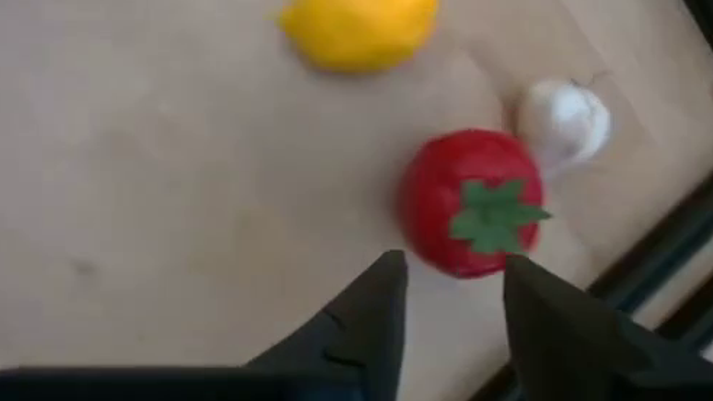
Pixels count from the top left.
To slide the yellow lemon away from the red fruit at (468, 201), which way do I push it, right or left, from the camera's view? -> Left
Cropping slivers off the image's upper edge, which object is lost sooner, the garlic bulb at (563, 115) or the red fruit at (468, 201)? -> The garlic bulb
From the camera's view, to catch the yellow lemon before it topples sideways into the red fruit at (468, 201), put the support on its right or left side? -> Right
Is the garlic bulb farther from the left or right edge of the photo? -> Left
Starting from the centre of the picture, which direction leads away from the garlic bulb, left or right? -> Left
